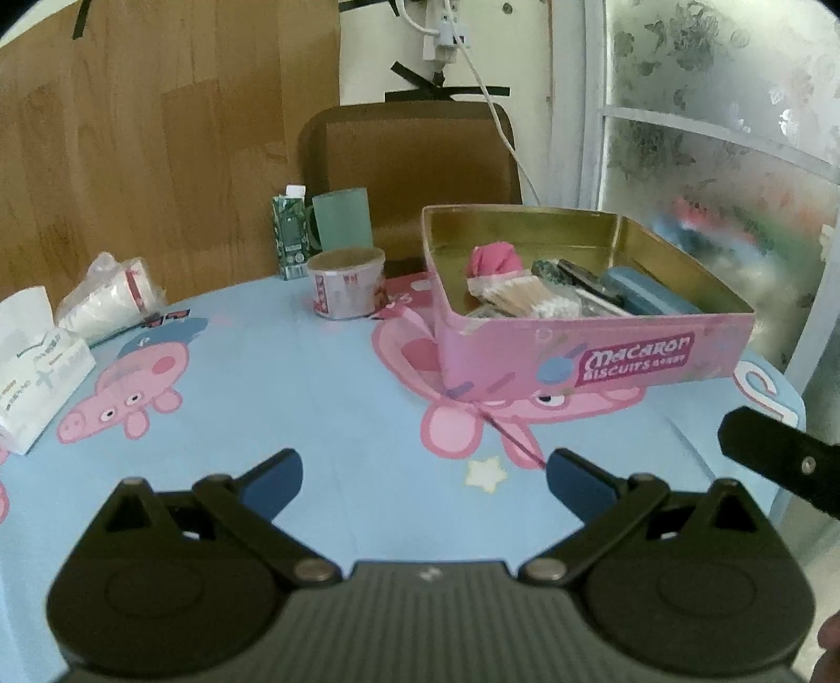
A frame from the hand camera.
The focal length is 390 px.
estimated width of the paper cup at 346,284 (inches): 3
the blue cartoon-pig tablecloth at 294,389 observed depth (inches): 12
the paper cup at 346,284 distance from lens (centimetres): 36
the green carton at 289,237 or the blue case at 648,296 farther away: green carton
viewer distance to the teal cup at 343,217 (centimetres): 50
